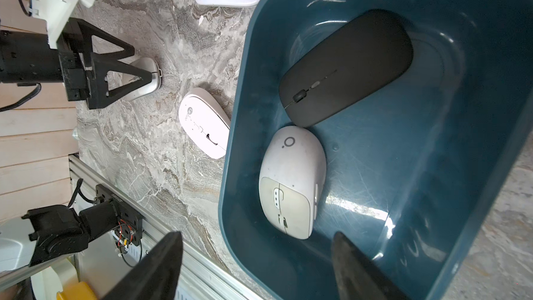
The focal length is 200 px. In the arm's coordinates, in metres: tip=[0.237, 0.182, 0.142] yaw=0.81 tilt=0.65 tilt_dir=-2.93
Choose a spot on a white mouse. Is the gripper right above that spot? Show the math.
White mouse: pixel (293, 169)
Where the gripper would land: (319, 175)
Error right in the picture ≈ -0.022 m
Error up in the picture ≈ 0.003 m
Picture right, in the arm's axes = (cos(yaw), sin(yaw)) = (cos(0.81), sin(0.81)) = (0.689, 0.724)
Picture up, in the arm's axes = (-sin(yaw), cos(yaw)) = (-0.724, 0.689)
Move = error right × picture right + error up × picture up = -0.022 × (0.689, 0.724) + 0.003 × (-0.724, 0.689) = (-0.017, -0.014) m
Target = tip + move = (0.237, 0.182) + (-0.017, -0.014) = (0.220, 0.168) m
Distance to move = √((-0.017)² + (-0.014)²) = 0.022 m
Lined up (within 0.02 m)? 0.022 ≥ 0.02, so no
